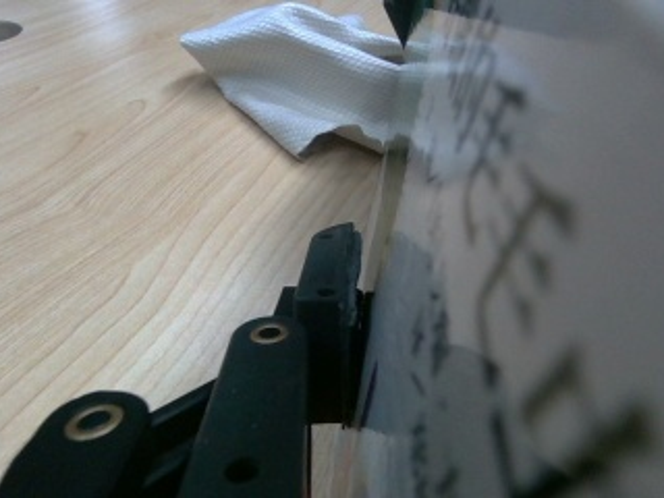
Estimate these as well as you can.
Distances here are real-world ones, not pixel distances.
> The spot at pixel [245, 108] to the spot at pixel [150, 233], how far? A rough figure will do.
Going straight from the spot at pixel [245, 108] to the spot at pixel [150, 233] covers 99mm.
> The spot at pixel [258, 65] to the spot at pixel [262, 57], how far? A rough figure will do.
Going straight from the spot at pixel [258, 65] to the spot at pixel [262, 57] covers 6mm.
> The spot at pixel [19, 220] to the spot at pixel [378, 164], how far? A rough figure will do.
Going straight from the spot at pixel [19, 220] to the spot at pixel [378, 164] covers 161mm.
> How far into the scene is the spot at pixel [19, 220], counting from the camera? A rough figure will do.
The distance between the lens and the spot at pixel [19, 220] is 195mm.
> what is distance of the spot at pixel [258, 65] to the camera
A rough figure will do.
The depth of the spot at pixel [258, 65] is 253mm.
> For the spot at pixel [262, 57] and the spot at pixel [295, 223], how much farther from the camera is the first? A rough figure will do.
Relative to the spot at pixel [295, 223], the spot at pixel [262, 57] is further back by 52mm.
> camera to the spot at pixel [378, 164] distance pls
A rough figure will do.
The spot at pixel [378, 164] appears at a camera distance of 229mm.
> Looking at this photo, what's the depth of the spot at pixel [245, 108]? A rough figure will do.
The estimated depth of the spot at pixel [245, 108] from the camera is 254mm.
